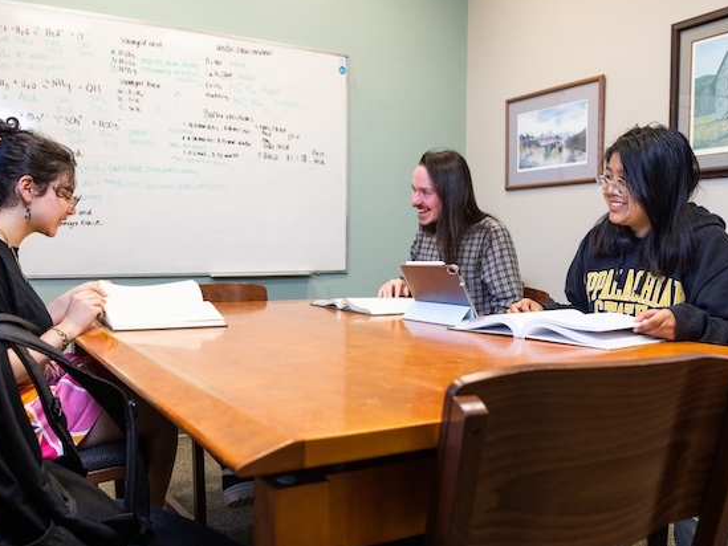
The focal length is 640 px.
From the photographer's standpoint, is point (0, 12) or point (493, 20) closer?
point (0, 12)

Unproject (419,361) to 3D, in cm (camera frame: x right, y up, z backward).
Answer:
(9, -14, -102)

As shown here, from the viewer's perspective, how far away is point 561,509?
641 millimetres

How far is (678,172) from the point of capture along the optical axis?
5.35 ft

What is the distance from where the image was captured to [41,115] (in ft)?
8.28

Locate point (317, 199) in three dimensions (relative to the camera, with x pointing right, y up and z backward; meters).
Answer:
(-0.23, 0.37, -3.19)

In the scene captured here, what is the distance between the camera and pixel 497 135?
3455 millimetres

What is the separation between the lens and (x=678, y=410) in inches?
26.5

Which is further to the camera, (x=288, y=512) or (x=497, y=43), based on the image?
(x=497, y=43)

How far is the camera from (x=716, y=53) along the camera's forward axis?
2409mm

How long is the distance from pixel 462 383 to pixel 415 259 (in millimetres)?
2054

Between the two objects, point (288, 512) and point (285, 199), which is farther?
point (285, 199)

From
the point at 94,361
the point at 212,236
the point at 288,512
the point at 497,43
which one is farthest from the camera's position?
the point at 497,43

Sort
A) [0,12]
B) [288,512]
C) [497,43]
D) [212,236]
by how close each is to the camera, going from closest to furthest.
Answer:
[288,512]
[0,12]
[212,236]
[497,43]

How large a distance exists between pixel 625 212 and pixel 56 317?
149 cm

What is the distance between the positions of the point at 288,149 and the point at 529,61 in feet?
4.27

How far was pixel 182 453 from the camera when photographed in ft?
8.89

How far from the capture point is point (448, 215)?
7.88ft

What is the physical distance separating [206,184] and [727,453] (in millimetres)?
2518

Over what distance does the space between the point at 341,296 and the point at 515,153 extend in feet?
3.85

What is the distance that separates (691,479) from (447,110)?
3098 millimetres

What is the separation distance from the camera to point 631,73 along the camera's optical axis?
2.75 meters

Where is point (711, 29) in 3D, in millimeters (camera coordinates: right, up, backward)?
(1307, 916, -2429)
